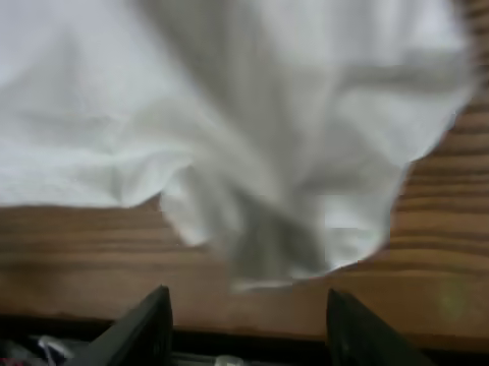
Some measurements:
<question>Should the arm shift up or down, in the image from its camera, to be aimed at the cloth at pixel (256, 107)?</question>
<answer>up</answer>
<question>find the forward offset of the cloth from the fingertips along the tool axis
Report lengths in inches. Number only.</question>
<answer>2.2</answer>
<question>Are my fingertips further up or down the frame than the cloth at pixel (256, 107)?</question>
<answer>down</answer>
